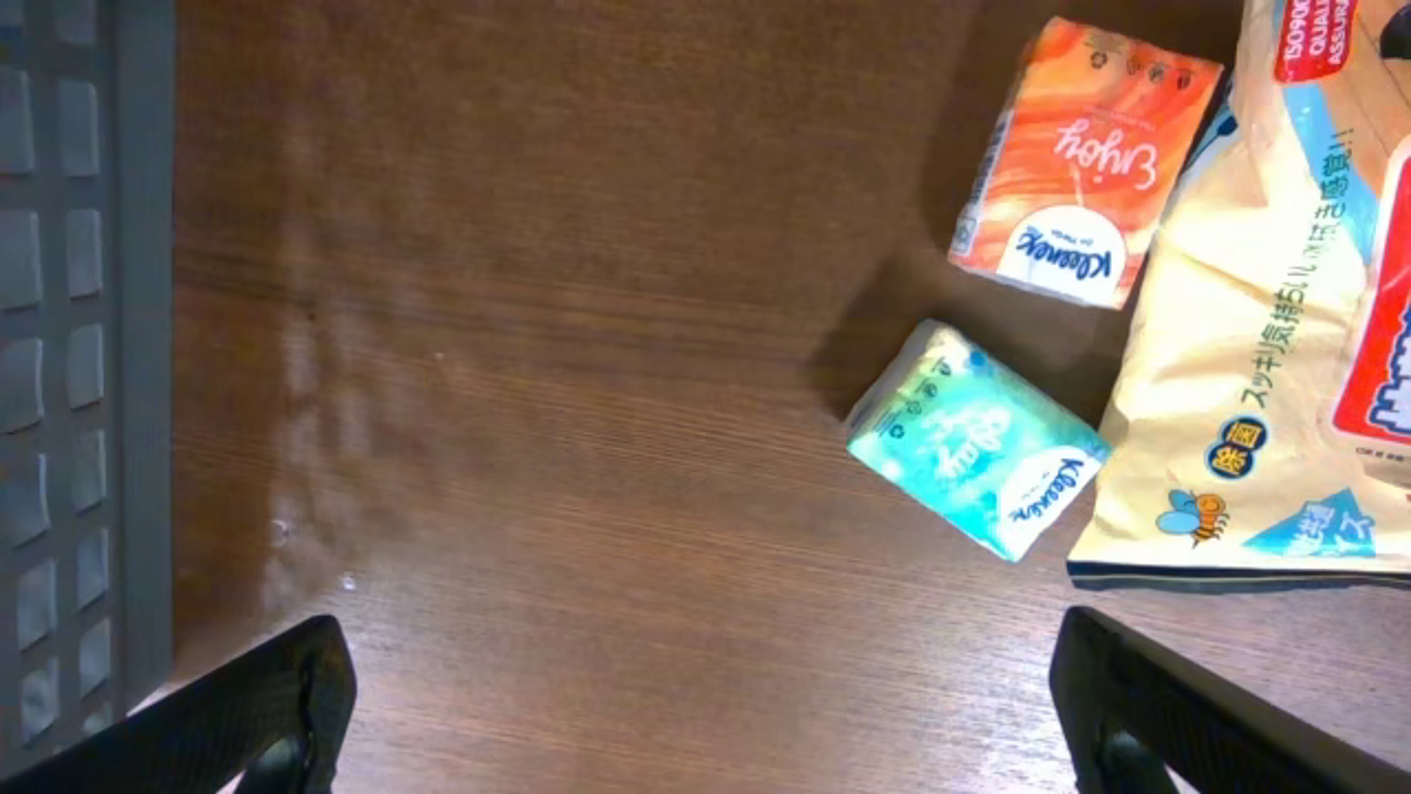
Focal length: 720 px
1. Nudging the orange-edged snack packet near (1099, 120) so it sits further from the image's vertical centre line means moving it which way, right or left?
right
2. In standard image coordinates, is the x value of the teal packet near (957, 431) less than half the image width?
no
3. Would the orange-edged snack packet near (1099, 120) be in the half of this photo touching the neighbouring image if the neighbour went on the right?
yes
